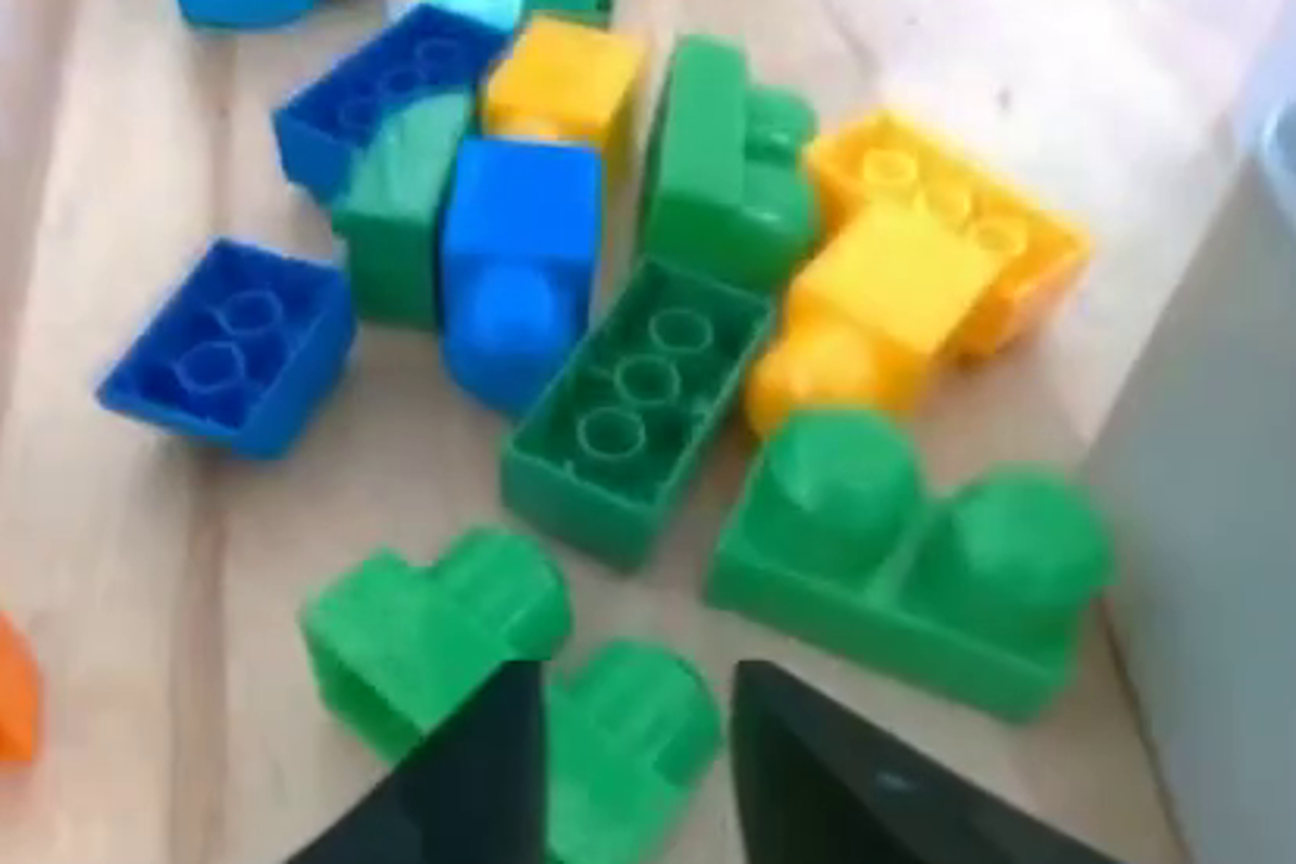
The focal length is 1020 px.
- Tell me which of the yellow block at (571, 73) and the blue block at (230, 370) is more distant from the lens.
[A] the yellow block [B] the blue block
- A
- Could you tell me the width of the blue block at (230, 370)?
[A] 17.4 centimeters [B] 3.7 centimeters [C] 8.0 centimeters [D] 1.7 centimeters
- B
